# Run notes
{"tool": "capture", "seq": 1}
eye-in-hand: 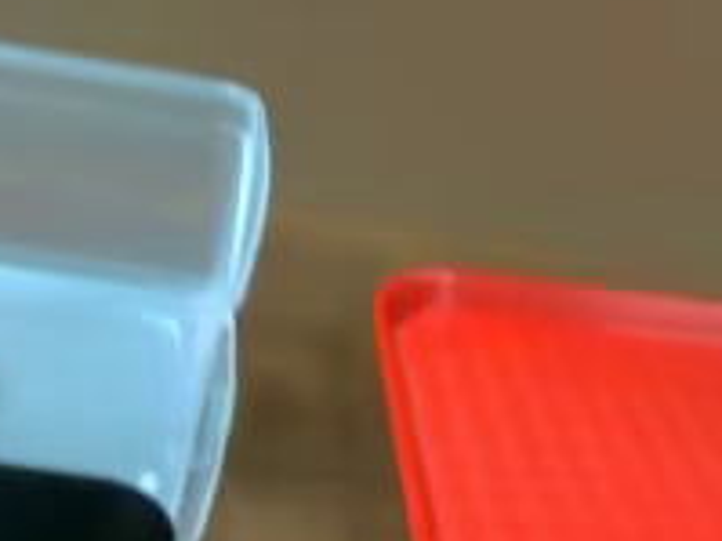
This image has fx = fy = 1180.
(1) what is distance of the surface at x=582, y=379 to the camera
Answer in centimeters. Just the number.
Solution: 52.5
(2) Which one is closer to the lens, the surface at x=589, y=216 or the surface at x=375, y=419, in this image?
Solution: surface at x=375, y=419
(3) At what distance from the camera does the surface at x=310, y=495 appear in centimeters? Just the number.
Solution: 42.2
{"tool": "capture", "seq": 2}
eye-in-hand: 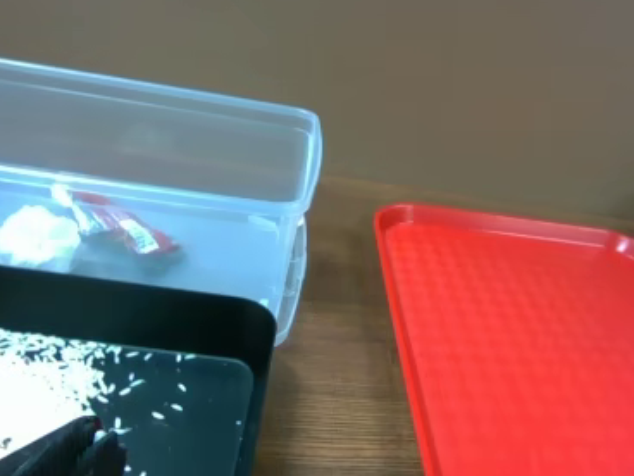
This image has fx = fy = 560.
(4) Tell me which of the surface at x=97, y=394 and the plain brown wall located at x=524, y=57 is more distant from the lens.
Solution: plain brown wall located at x=524, y=57
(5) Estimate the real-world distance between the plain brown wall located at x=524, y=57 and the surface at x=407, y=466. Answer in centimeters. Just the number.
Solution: 43.9
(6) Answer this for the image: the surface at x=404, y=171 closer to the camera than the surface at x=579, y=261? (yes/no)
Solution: no
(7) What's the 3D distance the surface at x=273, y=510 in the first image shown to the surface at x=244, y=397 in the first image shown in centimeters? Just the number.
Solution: 6.8
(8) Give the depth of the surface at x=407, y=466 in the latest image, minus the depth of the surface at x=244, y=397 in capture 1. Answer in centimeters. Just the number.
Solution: -17.5
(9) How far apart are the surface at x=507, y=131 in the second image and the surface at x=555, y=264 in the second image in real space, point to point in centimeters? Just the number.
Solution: 17.1
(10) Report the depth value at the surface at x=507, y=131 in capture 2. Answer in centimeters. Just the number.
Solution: 59.8
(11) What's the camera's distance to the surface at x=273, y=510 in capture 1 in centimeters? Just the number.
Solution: 41.2
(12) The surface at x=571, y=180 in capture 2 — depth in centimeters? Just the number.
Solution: 62.4
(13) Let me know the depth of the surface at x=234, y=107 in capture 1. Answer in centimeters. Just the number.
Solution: 46.6
